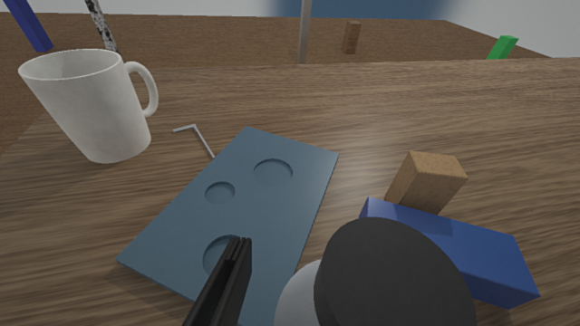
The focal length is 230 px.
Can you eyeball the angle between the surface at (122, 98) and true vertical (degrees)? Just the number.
1
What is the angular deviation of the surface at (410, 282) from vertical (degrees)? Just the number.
90
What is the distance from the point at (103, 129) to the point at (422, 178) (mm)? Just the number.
303
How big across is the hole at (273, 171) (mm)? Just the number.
43
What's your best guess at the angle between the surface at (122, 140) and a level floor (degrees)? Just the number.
86
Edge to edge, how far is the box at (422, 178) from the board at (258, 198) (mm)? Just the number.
60
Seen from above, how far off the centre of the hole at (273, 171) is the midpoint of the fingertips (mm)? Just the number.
117
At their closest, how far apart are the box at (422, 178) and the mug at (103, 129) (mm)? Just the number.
282
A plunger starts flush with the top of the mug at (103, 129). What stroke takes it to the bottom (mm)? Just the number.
93
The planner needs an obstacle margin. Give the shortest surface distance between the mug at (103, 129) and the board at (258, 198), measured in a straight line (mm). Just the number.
90
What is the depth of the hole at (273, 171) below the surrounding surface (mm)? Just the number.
3
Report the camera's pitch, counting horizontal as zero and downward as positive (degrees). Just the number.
43
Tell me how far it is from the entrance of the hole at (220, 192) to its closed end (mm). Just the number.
4
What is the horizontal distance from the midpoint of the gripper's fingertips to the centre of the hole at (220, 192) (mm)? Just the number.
94
